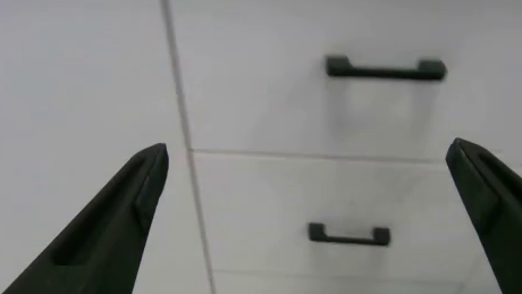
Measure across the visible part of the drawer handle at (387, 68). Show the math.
Physical size ≈ 10.5 cm
Endpoints: (325, 66), (446, 70)
Apparent size = √((446 - 325)² + (70 - 66)²) = 121 px
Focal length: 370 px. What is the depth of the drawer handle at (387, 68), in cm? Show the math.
Depth = focal length × physical size / apparent size = 370 × 10.5 / 121 = 32.1 cm
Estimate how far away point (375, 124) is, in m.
0.370
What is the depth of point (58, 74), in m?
0.334
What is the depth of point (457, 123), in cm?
37.0
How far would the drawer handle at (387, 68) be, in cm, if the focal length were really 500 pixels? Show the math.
Depth = focal length × physical size / apparent size = 500 × 10.5 / 121 = 43.4 cm
